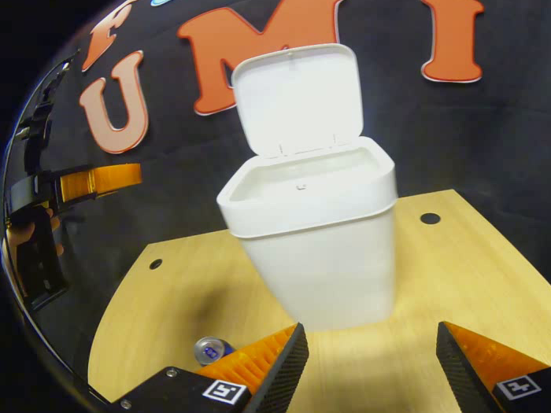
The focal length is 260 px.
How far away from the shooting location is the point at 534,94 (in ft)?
1.012

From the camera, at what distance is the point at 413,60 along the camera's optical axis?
1.278 feet

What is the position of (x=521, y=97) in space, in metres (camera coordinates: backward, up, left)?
(-0.346, 0.349, -0.568)

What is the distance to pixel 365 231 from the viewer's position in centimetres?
24.7

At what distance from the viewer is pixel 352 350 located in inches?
11.93

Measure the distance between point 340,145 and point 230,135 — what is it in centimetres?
28.5

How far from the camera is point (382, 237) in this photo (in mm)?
252

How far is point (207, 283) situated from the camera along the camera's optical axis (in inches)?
22.33

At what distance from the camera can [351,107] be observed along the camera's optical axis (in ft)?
1.147

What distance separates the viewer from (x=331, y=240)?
0.256 meters

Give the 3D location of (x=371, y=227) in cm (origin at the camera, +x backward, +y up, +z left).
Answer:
(-24.4, -2.5, -9.8)

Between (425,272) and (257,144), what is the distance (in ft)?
1.292

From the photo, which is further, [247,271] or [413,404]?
[247,271]

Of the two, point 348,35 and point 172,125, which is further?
point 172,125

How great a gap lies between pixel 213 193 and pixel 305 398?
0.574m

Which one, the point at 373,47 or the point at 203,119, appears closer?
the point at 373,47

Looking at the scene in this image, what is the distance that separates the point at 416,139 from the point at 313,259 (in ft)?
1.471
